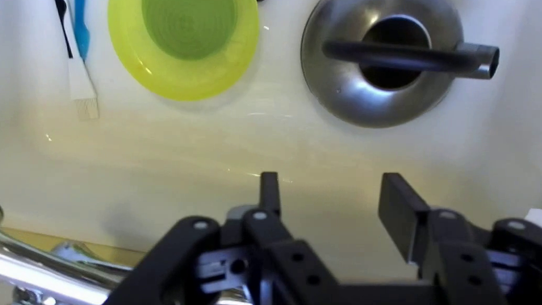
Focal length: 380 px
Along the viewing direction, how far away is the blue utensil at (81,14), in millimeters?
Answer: 531 millimeters from the camera.
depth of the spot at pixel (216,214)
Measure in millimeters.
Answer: I'd say 510 millimeters.
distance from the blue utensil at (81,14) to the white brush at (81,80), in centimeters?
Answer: It's about 9.2 centimeters.
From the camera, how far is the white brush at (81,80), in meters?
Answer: That's 0.557 meters.
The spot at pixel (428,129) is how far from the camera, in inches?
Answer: That's 21.6 inches.
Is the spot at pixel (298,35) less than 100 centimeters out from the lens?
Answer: Yep.
